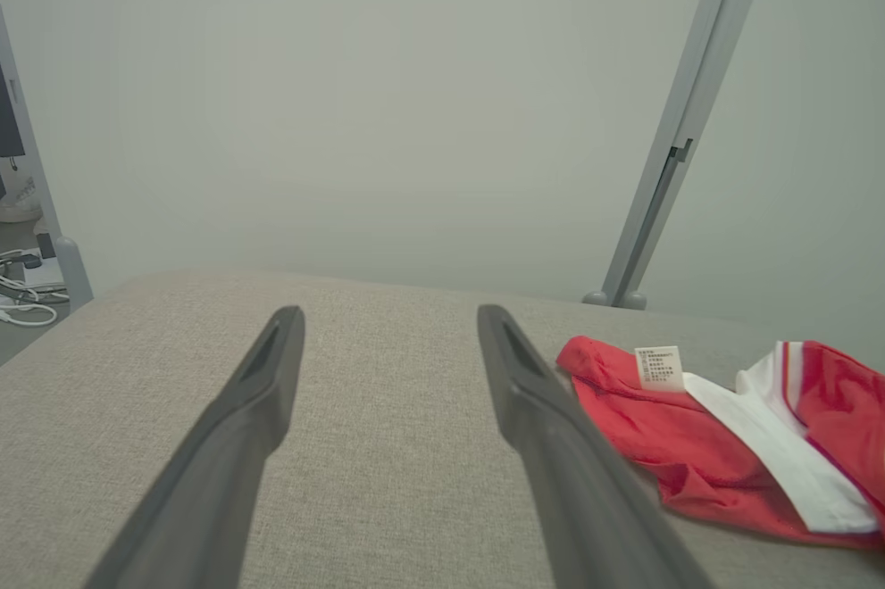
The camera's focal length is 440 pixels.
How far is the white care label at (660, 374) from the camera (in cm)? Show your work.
True size ≈ 3.0 cm
Endpoints: (656, 347), (663, 391)
Size in the image = sqrt((663 - 656)^2 + (391 - 347)^2) = 45 px
Distance from the camera = focal length * true size / size in the image = 440 * 3.0 / 45 = 29.3 cm
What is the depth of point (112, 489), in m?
0.23
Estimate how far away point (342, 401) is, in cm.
29.7
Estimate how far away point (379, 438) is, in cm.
27.1
